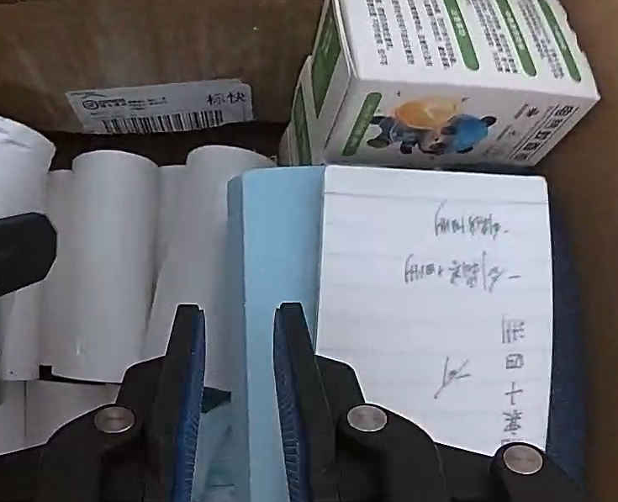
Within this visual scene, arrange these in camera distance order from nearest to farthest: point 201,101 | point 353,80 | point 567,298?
point 353,80 → point 567,298 → point 201,101

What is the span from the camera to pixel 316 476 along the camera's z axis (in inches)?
2.96

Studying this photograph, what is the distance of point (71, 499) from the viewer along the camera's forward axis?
2.36 inches

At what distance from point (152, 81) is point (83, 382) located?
0.377 feet

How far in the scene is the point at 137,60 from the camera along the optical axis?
0.171 meters

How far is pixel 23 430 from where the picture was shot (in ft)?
0.511

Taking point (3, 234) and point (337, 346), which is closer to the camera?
point (3, 234)

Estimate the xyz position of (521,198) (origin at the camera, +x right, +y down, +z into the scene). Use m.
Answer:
(0.067, -0.015, 0.152)

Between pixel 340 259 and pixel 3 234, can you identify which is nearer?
pixel 3 234

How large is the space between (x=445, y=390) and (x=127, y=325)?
0.101 meters

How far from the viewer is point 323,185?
0.156m

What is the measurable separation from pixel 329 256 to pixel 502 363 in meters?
0.062

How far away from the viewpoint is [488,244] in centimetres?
15.0

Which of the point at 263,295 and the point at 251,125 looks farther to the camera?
the point at 251,125

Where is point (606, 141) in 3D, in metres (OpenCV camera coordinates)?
(0.101, -0.032, 0.150)

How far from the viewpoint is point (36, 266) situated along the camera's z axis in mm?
108

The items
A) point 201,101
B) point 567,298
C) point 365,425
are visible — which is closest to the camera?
point 365,425

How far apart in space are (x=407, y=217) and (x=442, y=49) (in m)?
0.050

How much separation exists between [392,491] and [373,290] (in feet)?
0.271

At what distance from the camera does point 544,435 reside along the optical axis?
14.1 centimetres

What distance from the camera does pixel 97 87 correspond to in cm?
18.2

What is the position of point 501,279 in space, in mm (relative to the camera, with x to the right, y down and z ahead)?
(58, 10, 149)

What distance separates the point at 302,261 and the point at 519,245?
0.067 m
